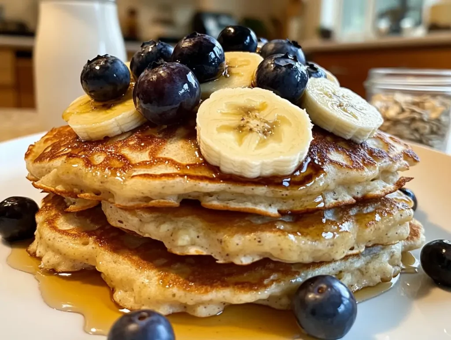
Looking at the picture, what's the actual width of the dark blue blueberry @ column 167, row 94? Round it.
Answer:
roughly 2 centimeters
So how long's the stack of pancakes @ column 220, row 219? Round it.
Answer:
roughly 11 centimeters
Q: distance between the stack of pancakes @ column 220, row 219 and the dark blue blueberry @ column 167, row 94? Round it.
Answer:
roughly 4 centimeters
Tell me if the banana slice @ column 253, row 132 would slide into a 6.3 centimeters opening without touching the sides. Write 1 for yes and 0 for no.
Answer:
1
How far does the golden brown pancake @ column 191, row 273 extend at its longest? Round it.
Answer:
roughly 11 centimeters
